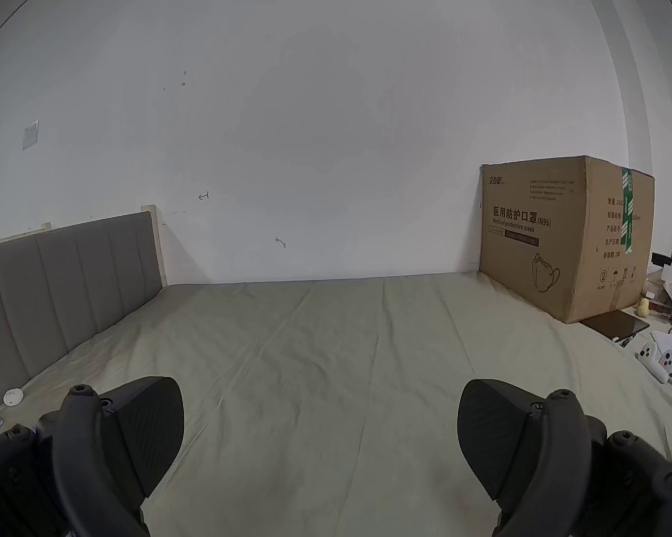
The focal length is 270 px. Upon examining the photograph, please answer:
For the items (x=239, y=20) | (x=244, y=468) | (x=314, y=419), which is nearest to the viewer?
(x=244, y=468)

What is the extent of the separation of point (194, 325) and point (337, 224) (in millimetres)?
687

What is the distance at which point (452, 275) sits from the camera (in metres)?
1.16

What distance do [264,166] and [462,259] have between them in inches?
38.54

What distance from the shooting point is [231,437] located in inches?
14.56

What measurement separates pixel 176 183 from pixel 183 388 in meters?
0.95

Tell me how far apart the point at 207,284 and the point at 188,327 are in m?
0.45

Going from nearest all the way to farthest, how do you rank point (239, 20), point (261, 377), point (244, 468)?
point (244, 468), point (261, 377), point (239, 20)

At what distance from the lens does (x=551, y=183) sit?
2.228 ft

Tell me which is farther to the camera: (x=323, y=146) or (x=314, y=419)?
(x=323, y=146)

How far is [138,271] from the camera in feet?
3.03

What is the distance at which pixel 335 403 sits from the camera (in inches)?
18.16

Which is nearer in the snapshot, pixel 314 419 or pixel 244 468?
pixel 244 468

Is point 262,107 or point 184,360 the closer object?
point 184,360

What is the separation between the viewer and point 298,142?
40.93 inches

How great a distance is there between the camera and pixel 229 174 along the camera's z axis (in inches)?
41.90

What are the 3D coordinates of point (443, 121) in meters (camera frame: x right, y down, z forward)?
(0.474, -0.627, 1.022)

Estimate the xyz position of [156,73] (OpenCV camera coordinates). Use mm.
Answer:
(-853, -930, 897)

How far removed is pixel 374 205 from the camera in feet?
3.69

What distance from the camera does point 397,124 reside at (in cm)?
102.6

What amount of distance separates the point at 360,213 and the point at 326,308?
18.12 inches

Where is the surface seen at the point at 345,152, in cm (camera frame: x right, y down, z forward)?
(4.4, -47.3, 105.9)

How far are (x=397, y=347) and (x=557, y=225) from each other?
0.64 metres
